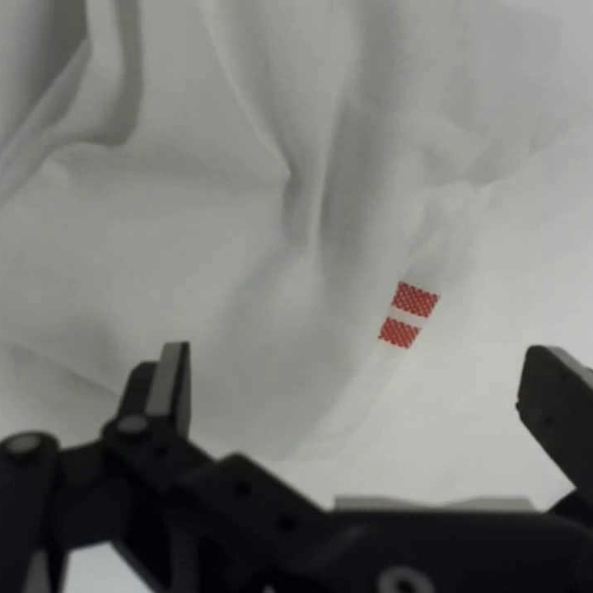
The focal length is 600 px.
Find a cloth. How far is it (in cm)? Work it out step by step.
Location: (226, 204)
Edge pixels: (76, 57), (447, 288)
Span in the image = sqrt((447 - 76)^2 + (288 - 57)^2) = 437 px
Actual span ≈ 15.9 cm
Distance = focal length * actual span / span in the image = 600 * 15.9 / 437 = 21.8 cm
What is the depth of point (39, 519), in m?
0.086
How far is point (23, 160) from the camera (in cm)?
18.8
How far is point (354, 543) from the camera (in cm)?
7.6
